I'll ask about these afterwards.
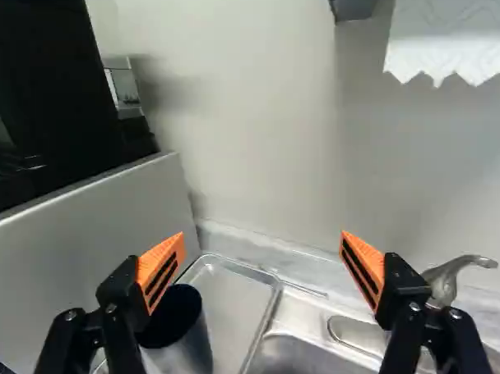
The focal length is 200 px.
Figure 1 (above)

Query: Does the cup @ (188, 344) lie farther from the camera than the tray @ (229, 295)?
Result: No
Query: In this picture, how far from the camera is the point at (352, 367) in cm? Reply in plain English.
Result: 32.2 cm.
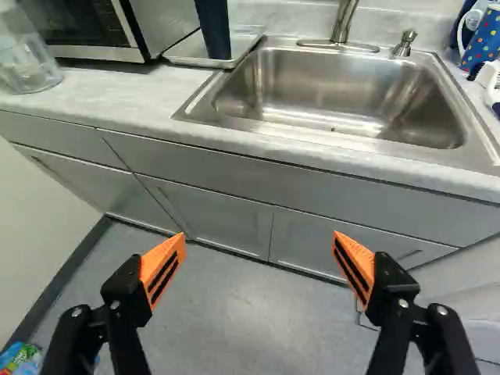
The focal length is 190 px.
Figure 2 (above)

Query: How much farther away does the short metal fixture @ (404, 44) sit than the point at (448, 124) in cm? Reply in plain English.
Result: 12.9 cm.
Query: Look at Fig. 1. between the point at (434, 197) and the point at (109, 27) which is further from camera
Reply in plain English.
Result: The farther one is the point at (109, 27).
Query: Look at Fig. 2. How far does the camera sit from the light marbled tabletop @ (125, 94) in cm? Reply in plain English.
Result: Looks like 44.3 cm.
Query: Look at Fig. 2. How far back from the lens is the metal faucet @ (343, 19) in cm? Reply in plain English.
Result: I'd estimate 49.3 cm.
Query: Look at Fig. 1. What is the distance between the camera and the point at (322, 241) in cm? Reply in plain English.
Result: The camera is 44.1 cm from the point at (322, 241).
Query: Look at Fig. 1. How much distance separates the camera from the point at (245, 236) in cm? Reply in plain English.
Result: Its depth is about 51.6 cm.
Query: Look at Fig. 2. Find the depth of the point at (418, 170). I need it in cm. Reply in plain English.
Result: The point at (418, 170) sits about 28.5 cm away.
